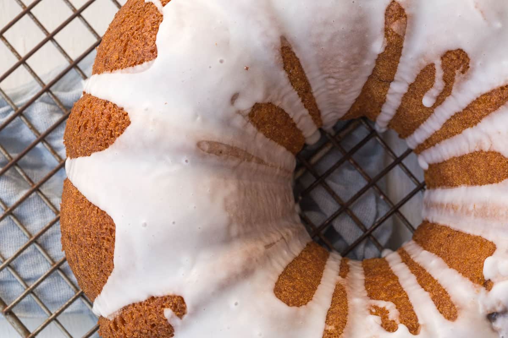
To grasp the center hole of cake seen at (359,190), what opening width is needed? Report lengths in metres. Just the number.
0.055
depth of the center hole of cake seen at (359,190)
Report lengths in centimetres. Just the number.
28.0
